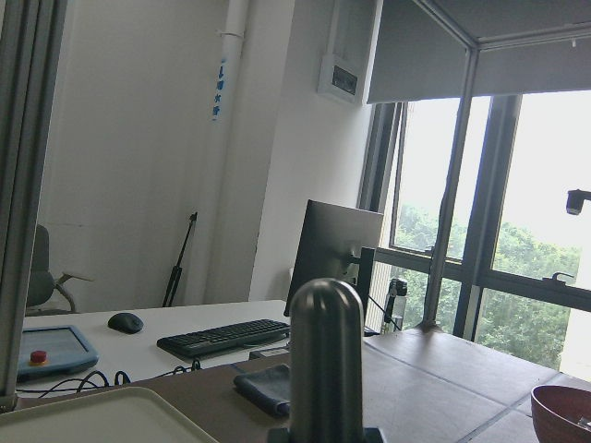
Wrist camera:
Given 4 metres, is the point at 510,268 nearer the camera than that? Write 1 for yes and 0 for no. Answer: 1
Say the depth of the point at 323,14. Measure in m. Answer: 2.665 metres
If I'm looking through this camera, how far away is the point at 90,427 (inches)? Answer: 21.9 inches
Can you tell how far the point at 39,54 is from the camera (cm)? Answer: 53.1 centimetres
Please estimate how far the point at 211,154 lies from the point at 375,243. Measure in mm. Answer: 1515 millimetres
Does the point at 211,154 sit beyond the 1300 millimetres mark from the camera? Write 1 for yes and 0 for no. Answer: 1
